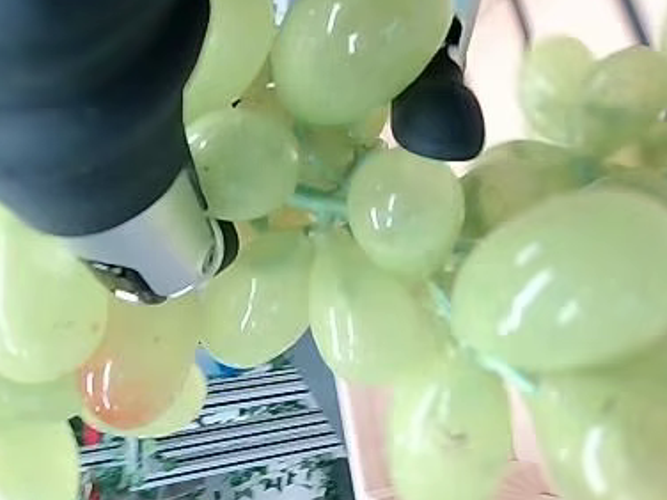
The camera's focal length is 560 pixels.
depth to the spot at pixel (91, 401): 0.113 meters
depth to the spot at pixel (155, 284): 0.087 meters
depth to the spot at pixel (424, 103): 0.108 meters
depth to the spot at pixel (78, 309): 0.092 meters
depth to the spot at pixel (233, 13): 0.103 meters
